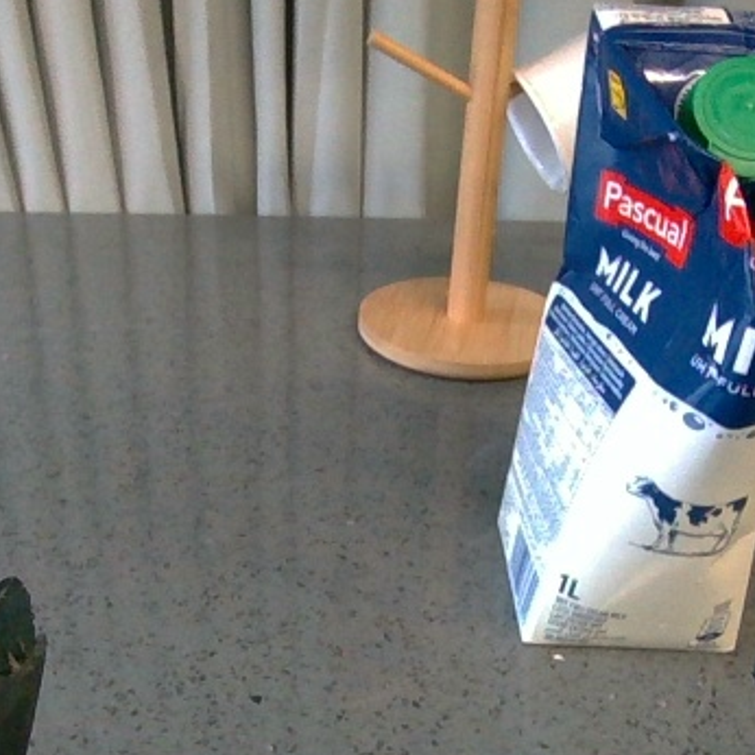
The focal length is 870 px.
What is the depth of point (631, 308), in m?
0.26
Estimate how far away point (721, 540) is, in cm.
25.8
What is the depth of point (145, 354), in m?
0.50
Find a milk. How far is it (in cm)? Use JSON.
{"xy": [670, 319], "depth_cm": 24.0}
